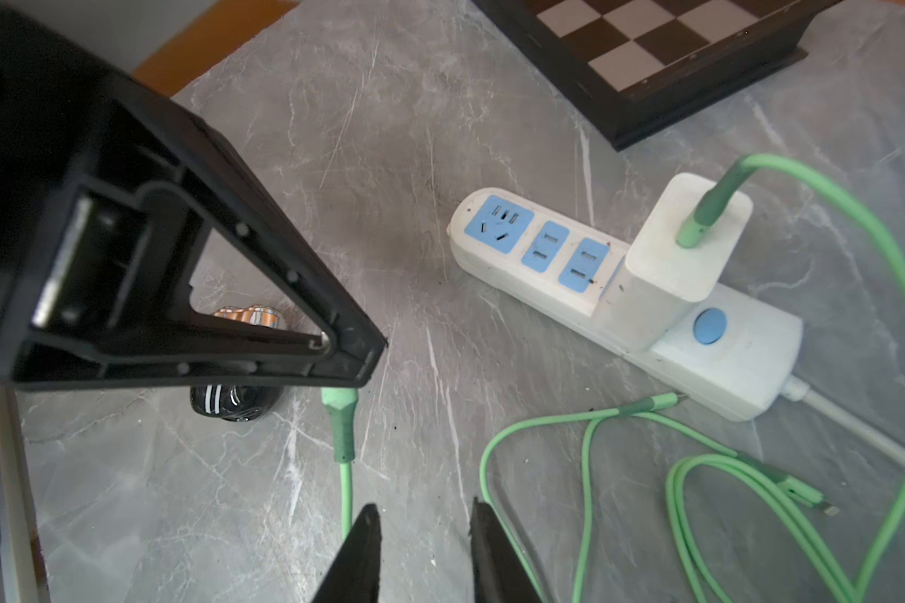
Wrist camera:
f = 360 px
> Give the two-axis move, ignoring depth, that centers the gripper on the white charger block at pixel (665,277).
9.1 cm right / 3.8 cm up
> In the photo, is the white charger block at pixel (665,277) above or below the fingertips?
above
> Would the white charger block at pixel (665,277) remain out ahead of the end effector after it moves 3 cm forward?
yes
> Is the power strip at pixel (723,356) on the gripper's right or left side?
right
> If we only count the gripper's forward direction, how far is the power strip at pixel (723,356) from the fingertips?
8.8 cm
